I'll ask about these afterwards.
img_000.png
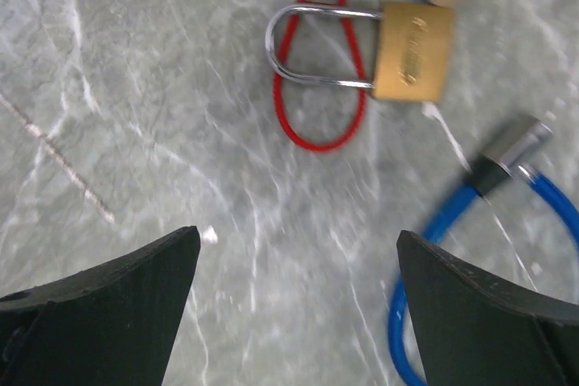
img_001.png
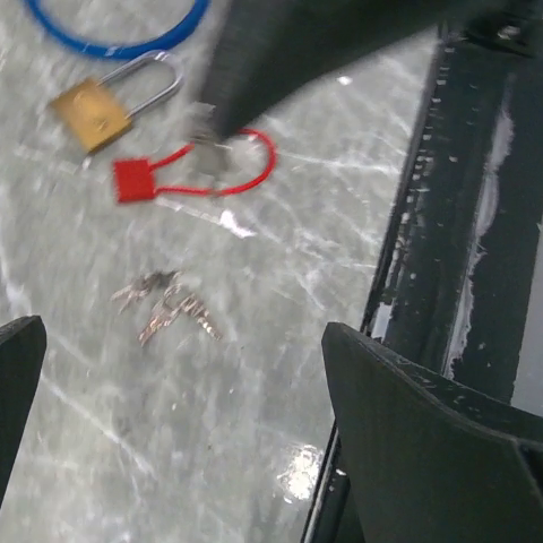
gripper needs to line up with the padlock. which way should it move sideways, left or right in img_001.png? left
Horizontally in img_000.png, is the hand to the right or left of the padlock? left
